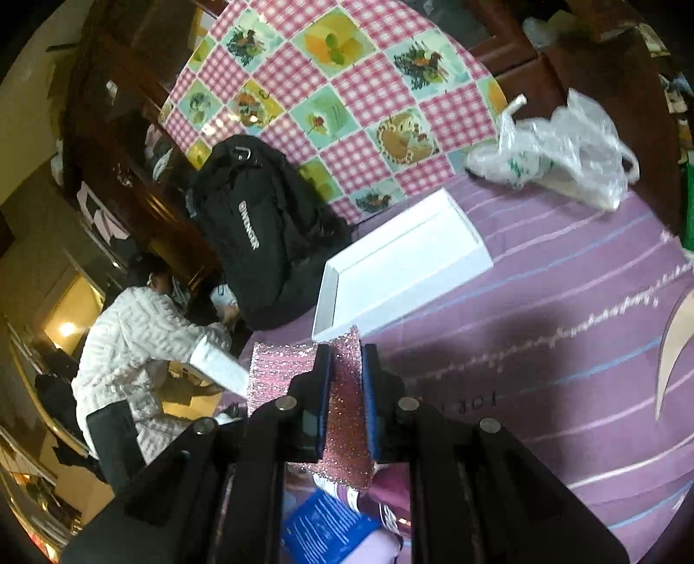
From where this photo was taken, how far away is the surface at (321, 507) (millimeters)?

198 mm.

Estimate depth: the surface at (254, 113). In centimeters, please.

49.6 cm.

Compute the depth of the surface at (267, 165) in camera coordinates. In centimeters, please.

50.4 cm.

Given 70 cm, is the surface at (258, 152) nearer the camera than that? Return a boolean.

True

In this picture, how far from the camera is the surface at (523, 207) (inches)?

11.6 in.

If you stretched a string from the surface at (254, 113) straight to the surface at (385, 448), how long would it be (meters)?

0.657 m.

